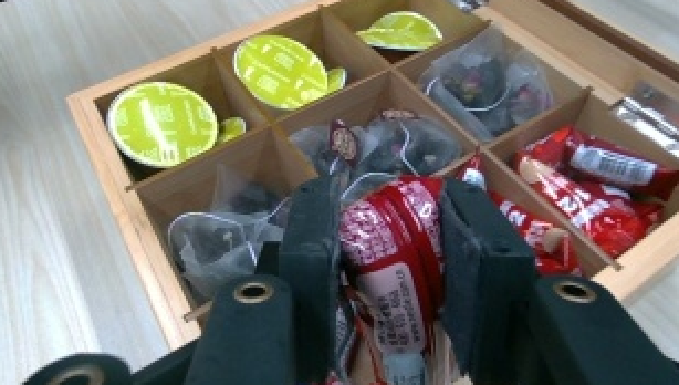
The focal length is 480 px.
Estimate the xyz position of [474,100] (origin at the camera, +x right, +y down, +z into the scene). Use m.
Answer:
(0.070, -0.048, 0.247)

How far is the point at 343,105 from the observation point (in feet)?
0.79

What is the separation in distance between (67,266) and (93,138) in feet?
0.29

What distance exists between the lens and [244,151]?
22.8 cm

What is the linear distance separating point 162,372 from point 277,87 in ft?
0.68

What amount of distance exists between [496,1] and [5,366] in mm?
325

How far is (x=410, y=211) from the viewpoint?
90 mm

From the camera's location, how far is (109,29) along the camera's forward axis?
40.9 cm

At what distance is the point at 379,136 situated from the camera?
23.3cm

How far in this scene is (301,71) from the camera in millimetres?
269

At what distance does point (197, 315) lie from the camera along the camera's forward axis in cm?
17.2

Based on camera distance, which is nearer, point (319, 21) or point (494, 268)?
point (494, 268)

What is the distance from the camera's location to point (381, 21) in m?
0.31

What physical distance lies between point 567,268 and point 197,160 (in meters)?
0.16

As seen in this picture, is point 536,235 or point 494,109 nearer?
point 536,235

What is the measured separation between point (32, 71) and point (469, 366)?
421mm

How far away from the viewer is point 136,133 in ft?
0.77

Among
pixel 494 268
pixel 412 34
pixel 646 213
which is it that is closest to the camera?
pixel 494 268

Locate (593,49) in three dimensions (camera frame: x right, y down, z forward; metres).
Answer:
(0.127, -0.071, 0.237)

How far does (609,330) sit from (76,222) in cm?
30.0

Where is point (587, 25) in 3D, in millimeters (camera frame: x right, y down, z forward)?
(124, -84, 237)

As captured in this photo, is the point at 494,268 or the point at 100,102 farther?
the point at 100,102

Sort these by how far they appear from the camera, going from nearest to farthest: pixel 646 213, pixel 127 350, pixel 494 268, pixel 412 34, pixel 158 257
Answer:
pixel 494 268 → pixel 158 257 → pixel 646 213 → pixel 127 350 → pixel 412 34
